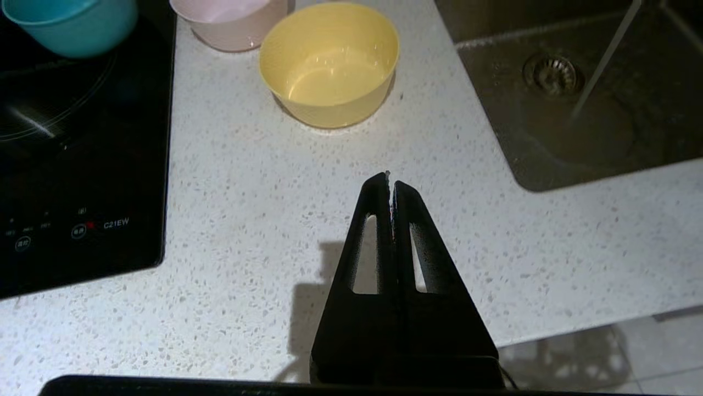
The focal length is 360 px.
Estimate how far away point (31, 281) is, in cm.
29.4
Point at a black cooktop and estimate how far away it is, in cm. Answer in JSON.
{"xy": [86, 108], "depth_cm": 37.1}
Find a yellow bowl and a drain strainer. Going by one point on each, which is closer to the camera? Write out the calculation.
Yellow bowl: pixel (330, 48), depth ≈ 37.2 cm
Drain strainer: pixel (552, 76), depth ≈ 58.9 cm
Compare the depths: 37.2 < 58.9
Closer: yellow bowl
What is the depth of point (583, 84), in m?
0.572
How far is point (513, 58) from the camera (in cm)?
61.7
